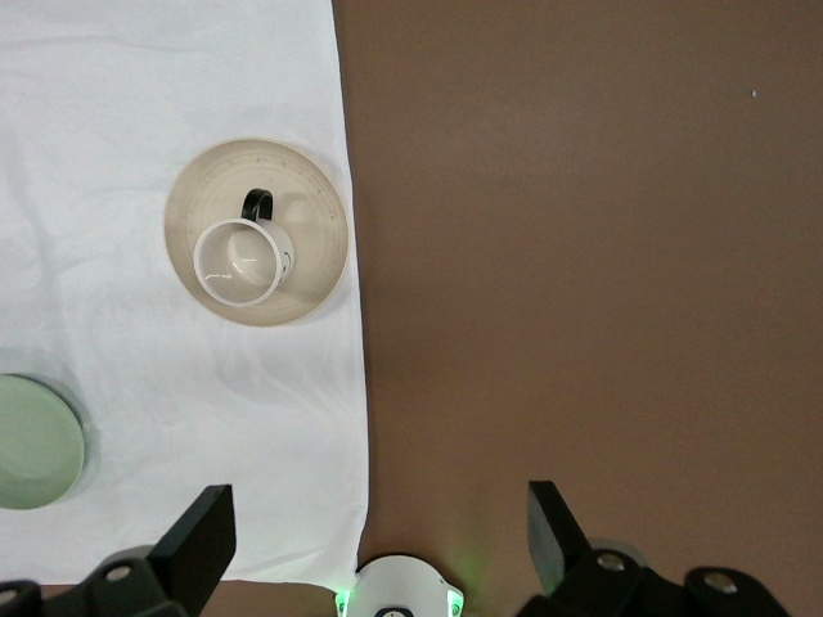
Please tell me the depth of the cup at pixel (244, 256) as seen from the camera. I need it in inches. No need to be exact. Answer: Approx. 24 inches.
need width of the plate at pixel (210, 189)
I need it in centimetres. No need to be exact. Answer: Approx. 22 centimetres.
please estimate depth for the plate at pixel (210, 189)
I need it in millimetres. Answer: Approx. 598 millimetres.
